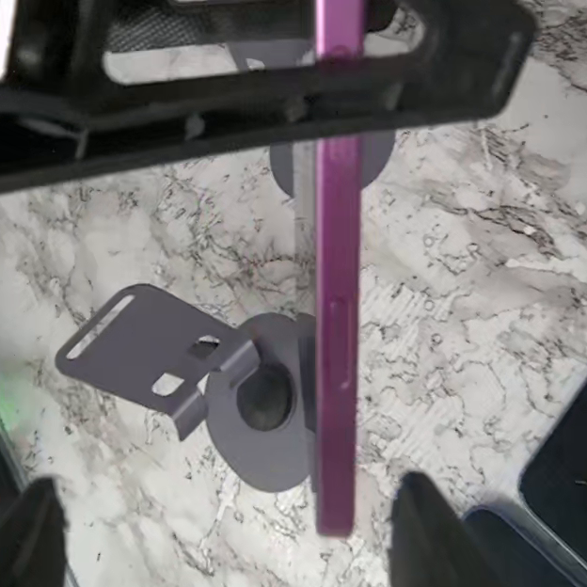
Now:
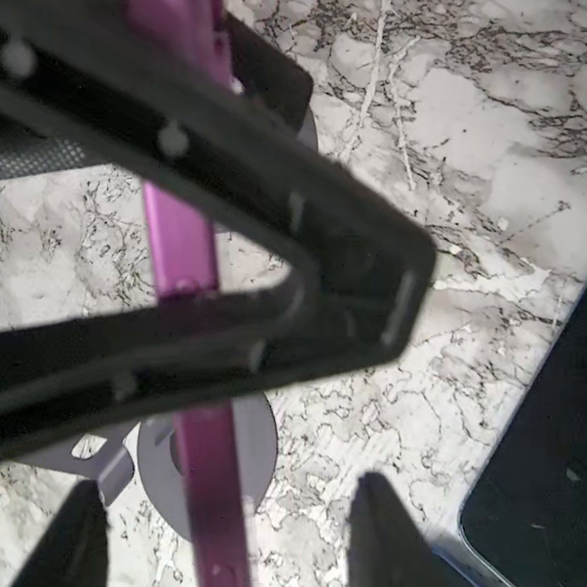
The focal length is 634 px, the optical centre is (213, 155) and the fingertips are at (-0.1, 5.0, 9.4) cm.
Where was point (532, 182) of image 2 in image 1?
out of view
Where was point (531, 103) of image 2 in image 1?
out of view
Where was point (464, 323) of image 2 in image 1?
[534, 300]
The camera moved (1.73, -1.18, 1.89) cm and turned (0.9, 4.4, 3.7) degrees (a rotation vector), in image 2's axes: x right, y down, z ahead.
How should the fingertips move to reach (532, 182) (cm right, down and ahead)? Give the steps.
In image 1: out of view, so can't triangulate
Depth ≈ 28.5 cm
Right of the camera = (x − centre x) × depth / focal length = (532 − 213) × 28.5 / 634 = 14.3 cm
Down from the camera = (y − centre y) × depth / focal length = (182 − 155) × 28.5 / 634 = 1.2 cm
From the fingertips = (right, down, depth) − fingertips = (14.3, 1.2, 28.5) − (-0.1, 5.0, 9.4) = (14.4, -3.8, 19.1) cm
Would closing now pinch that exact spot? no
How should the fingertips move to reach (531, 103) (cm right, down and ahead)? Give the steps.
In image 1: out of view, so can't triangulate
Depth ≈ 29.5 cm
Right of the camera ≈ 14.8 cm
Down from the camera ≈ -2.2 cm
From the fingertips = (right, down, depth) − fingertips = (14.8, -2.2, 29.5) − (-0.1, 5.0, 9.4) = (14.9, -7.2, 20.1) cm
Would closing now pinch that exact spot? no
